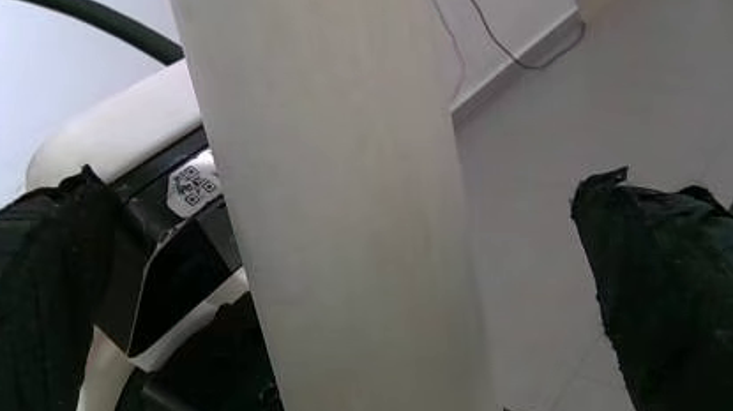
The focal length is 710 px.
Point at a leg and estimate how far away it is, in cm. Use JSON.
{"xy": [320, 117], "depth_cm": 7.7}
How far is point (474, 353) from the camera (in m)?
0.09
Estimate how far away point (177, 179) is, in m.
0.12
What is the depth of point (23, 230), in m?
0.08
